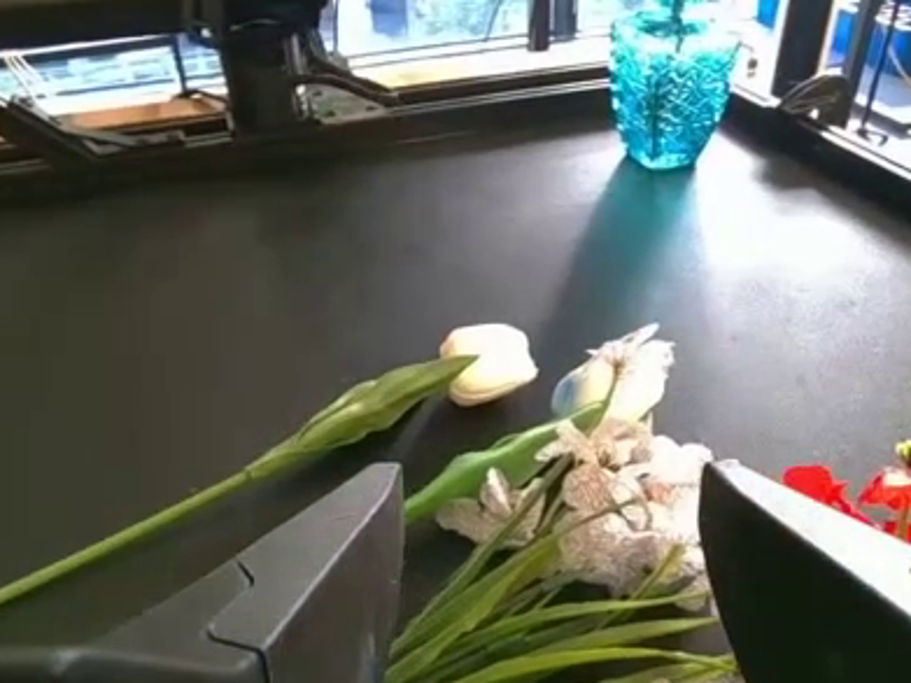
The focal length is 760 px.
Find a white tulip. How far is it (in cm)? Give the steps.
Position in the image: (490, 364)
Endpoints: (482, 325), (495, 398)
Apparent span = sqrt((495 - 482)^2 + (398 - 325)^2) = 74 px
Actual span: about 3.3 cm
Depth = focal length * actual span / apparent span = 760 * 3.3 / 74 = 33.9 cm
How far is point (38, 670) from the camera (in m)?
0.034
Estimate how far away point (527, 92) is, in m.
0.628
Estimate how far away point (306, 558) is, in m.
0.074
